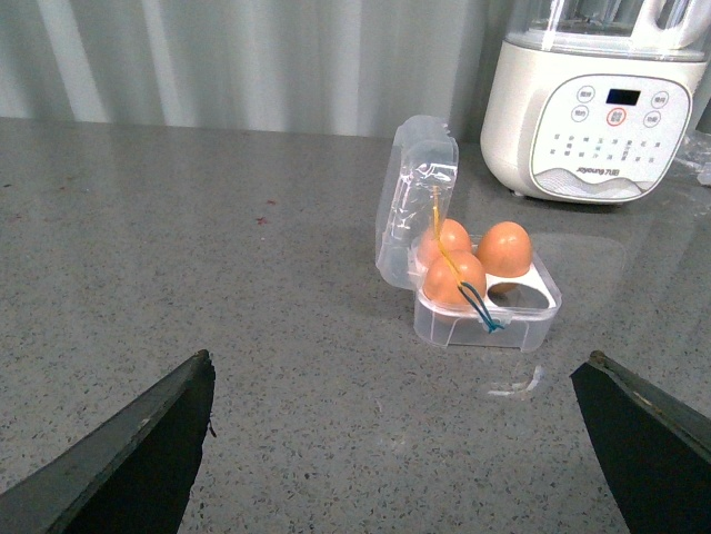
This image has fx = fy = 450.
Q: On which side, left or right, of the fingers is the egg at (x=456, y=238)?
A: Should be right.
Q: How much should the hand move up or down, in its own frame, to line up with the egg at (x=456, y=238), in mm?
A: Move the gripper 71 mm down.
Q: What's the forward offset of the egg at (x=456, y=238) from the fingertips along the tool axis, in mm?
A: Roughly 217 mm ahead of the tips.
